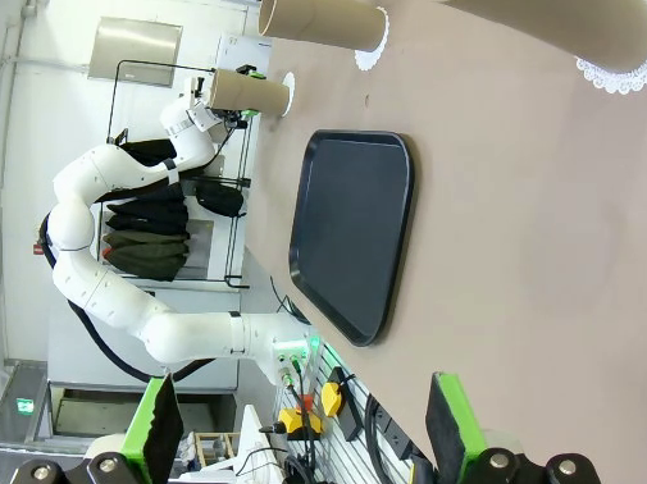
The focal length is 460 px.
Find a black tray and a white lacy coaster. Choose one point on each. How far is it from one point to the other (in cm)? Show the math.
Black tray: at (356, 185), depth ≈ 62.4 cm
White lacy coaster: at (613, 82), depth ≈ 25.1 cm
Gap in the image plane ≈ 13.7 cm
Depth gap = 62.4 - 25.1 = 37.3 cm
Straight-line distance = sqrt(gap in the image plane^2 + depth gap^2) = sqrt(13.7^2 + 37.3^2) = 39.7 cm
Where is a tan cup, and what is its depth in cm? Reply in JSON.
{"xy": [299, 12], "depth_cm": 52.3}
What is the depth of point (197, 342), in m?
0.990
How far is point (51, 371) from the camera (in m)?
4.197
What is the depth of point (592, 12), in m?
0.187
